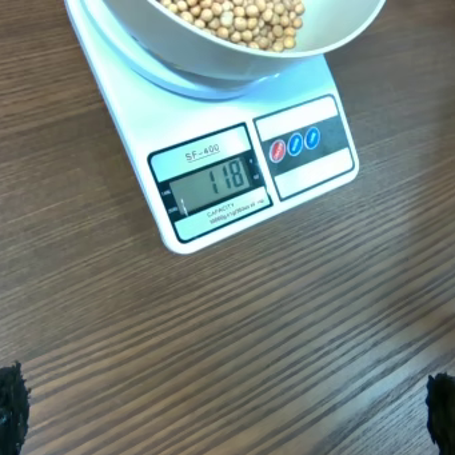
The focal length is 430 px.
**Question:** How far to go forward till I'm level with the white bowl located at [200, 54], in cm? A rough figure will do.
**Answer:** 14

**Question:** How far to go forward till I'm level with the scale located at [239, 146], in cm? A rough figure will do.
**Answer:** 19

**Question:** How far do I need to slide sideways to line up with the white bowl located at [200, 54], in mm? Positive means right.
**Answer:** -16

